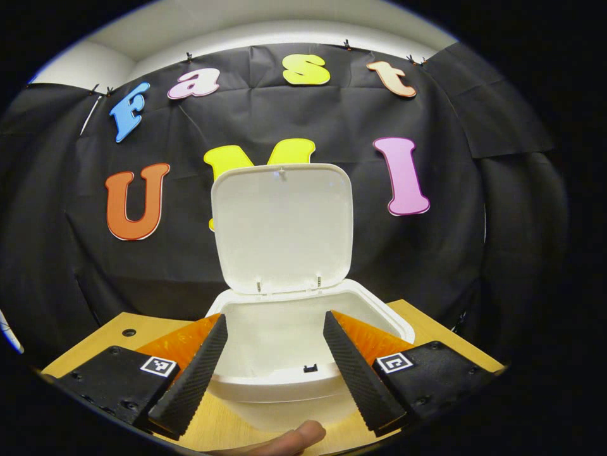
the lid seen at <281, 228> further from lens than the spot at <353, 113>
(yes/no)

no

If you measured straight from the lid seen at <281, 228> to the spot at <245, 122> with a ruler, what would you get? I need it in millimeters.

507

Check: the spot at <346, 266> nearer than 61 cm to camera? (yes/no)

yes

